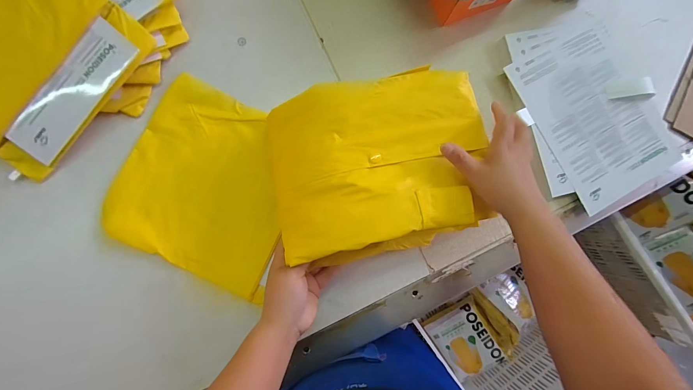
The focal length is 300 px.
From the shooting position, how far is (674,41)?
1.903ft

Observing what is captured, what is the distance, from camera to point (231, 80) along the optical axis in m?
0.480

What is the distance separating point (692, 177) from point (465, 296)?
0.837 metres

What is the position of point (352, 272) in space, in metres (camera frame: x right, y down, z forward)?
(0.009, 0.121, 0.472)

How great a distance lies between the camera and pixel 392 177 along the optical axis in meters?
0.361

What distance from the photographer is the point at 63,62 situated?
41.9 centimetres

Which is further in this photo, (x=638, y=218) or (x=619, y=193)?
(x=638, y=218)

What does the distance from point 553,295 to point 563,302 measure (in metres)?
0.010

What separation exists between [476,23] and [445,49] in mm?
71

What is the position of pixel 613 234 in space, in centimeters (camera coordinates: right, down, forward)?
(96.9, 14.2, 109.6)

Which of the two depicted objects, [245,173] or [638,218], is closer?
[245,173]

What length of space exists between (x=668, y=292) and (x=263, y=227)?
141.1cm

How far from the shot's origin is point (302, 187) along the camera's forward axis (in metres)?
0.365

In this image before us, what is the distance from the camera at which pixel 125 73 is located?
0.434 metres

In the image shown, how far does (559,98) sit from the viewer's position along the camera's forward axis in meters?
0.510

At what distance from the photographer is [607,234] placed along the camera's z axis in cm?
116.3

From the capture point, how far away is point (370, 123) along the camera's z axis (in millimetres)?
376

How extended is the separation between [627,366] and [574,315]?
0.050m

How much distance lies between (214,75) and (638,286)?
1.592 meters

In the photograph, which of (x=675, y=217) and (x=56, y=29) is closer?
(x=56, y=29)

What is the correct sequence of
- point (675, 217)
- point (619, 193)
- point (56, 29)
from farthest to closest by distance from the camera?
point (675, 217)
point (619, 193)
point (56, 29)

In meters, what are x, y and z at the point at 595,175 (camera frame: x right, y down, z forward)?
(0.415, -0.032, 0.503)

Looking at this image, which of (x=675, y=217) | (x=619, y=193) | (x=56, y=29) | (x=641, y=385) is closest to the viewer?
(x=641, y=385)
